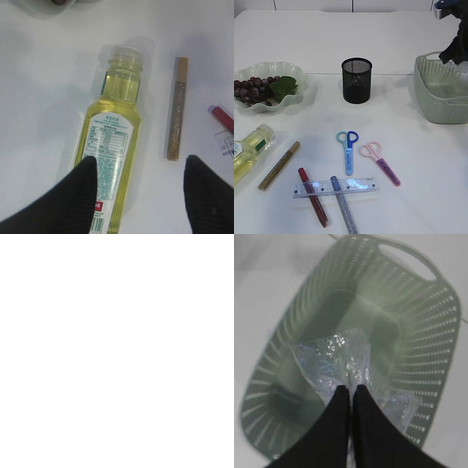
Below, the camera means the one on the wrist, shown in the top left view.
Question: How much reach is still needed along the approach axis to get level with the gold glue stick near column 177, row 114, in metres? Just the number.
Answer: 0.174

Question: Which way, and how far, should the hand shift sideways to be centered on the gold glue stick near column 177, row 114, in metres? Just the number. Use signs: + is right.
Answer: 0.047

